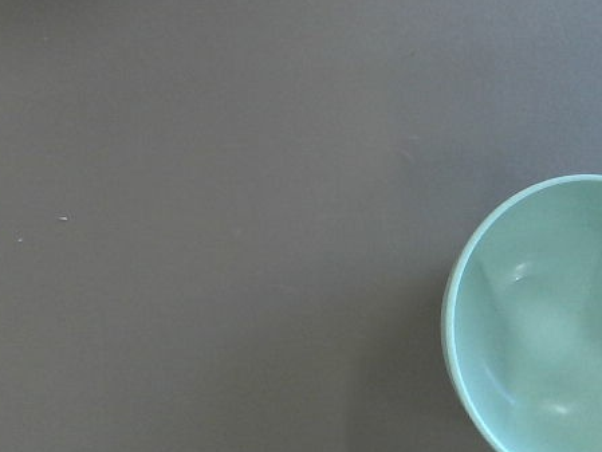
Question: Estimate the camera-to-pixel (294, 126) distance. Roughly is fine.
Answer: 32 centimeters

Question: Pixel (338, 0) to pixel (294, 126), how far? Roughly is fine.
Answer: 8 centimeters

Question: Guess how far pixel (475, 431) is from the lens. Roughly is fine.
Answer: 31 centimeters

